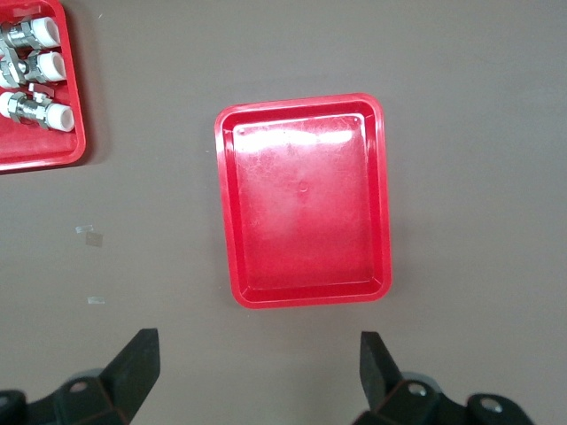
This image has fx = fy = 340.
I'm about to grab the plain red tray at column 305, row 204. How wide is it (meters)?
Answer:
0.27 m
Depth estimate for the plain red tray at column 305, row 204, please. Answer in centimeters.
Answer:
58 cm
